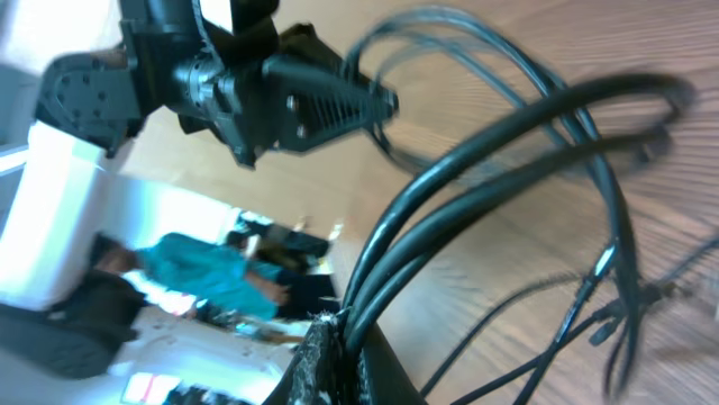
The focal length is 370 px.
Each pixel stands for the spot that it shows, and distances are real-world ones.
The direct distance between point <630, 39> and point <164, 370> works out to 23.5 inches.
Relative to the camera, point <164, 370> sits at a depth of 15.7 inches.
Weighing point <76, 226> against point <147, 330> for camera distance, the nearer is point <76, 226>.
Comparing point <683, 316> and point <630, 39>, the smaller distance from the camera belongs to point <683, 316>.
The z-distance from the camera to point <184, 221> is 118.2 inches.
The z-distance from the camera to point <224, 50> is 8.7 inches.
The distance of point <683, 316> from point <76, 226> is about 18.7 inches.
